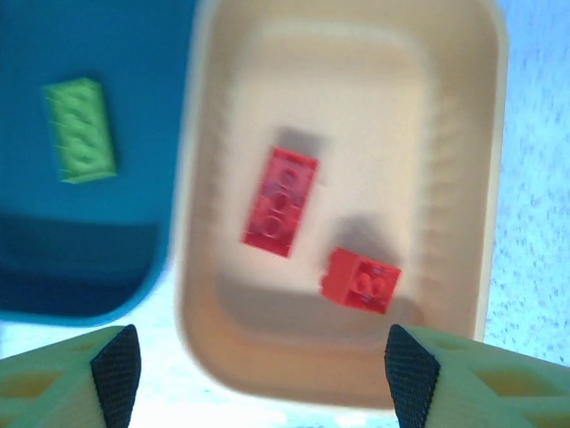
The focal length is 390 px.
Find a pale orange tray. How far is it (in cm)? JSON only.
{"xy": [364, 99], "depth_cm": 26.2}
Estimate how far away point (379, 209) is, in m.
0.26
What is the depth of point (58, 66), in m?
0.27
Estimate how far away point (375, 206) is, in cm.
26.1
